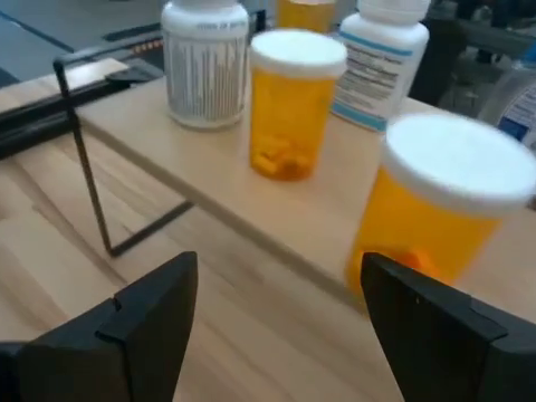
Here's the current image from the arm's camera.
[request] Is the near-edge orange bottle @ column 459, row 176 to the gripper's left or to its right?
[A] right
[B] left
[reply] A
[request] need the TCP aimed at the near-edge orange bottle @ column 459, row 176, camera frame up or down?
[A] down
[B] up
[reply] B
